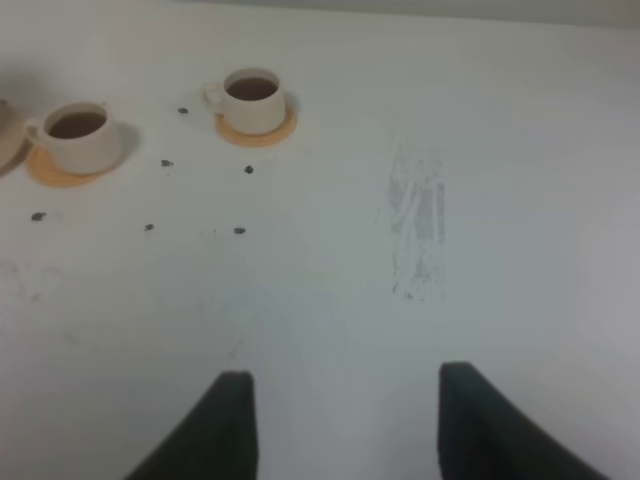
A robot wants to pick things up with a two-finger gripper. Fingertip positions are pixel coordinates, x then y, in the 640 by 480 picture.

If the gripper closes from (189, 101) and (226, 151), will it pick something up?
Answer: No

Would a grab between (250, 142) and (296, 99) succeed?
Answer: Yes

